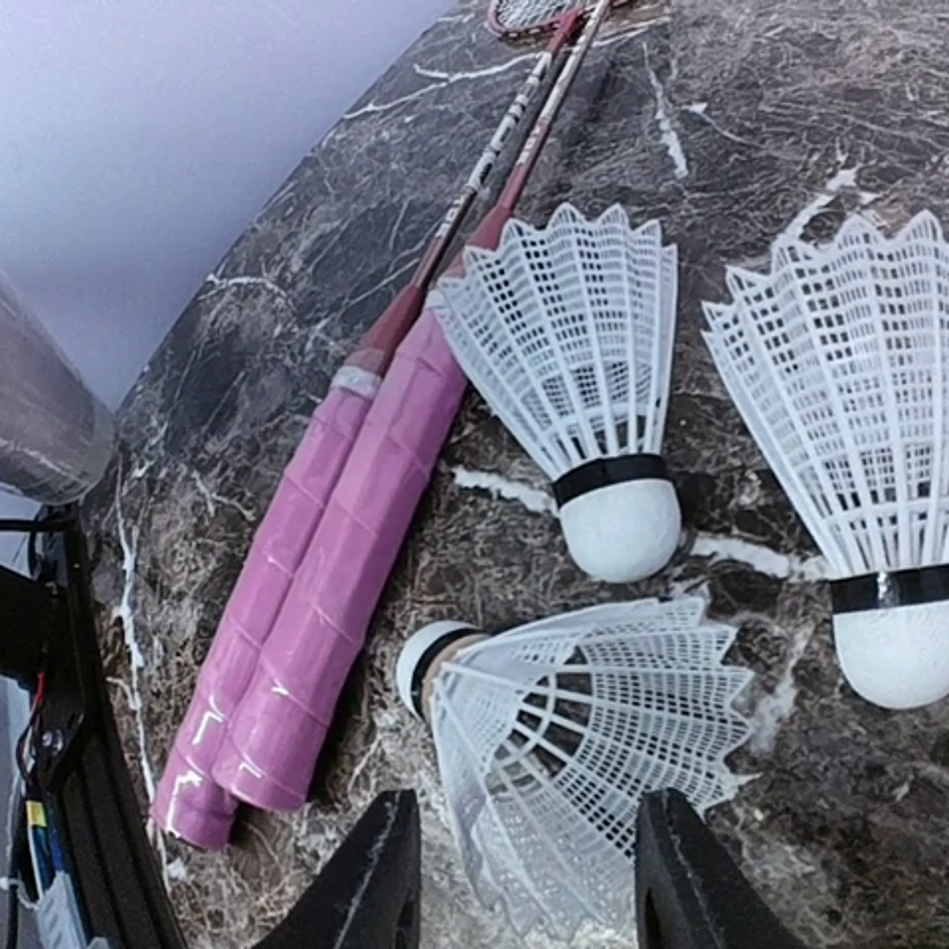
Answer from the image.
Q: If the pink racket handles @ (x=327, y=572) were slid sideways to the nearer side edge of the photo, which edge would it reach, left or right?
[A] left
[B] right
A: A
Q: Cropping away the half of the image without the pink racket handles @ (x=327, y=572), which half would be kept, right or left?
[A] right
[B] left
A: B
